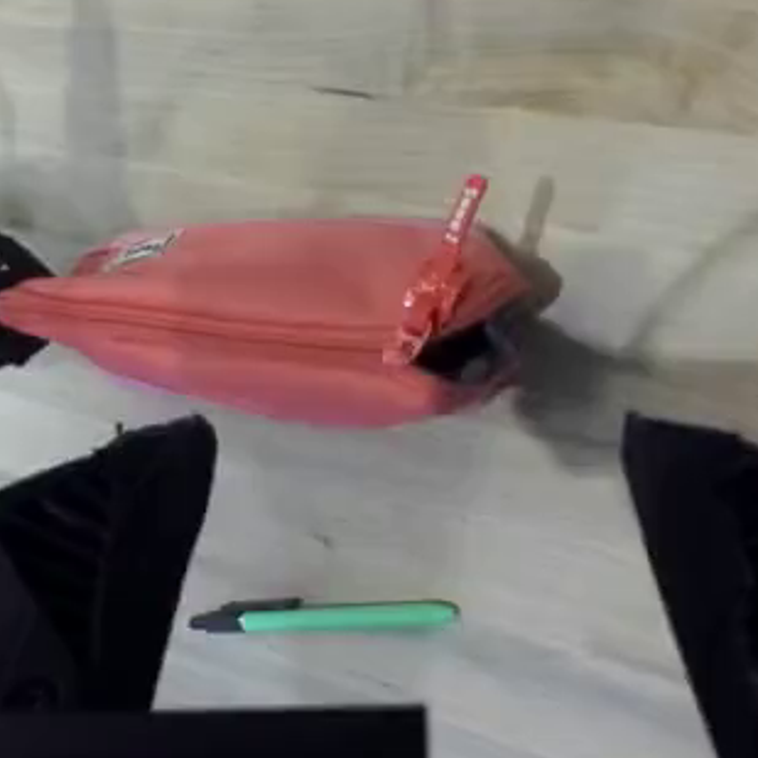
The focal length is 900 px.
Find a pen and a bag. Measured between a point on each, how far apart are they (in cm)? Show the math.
Pen: pixel (251, 616), depth ~ 44.9 cm
Bag: pixel (322, 322), depth ~ 33.5 cm
Difference in the image plane ~ 14.9 cm
Depth difference = 44.9 - 33.5 = 11.4 cm
Distance = sqrt(difference in the image plane**2 + depth difference**2) = sqrt(14.9**2 + 11.4**2) = 18.8 cm
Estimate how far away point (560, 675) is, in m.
0.401
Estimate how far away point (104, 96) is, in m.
0.455
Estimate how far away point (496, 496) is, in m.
0.402
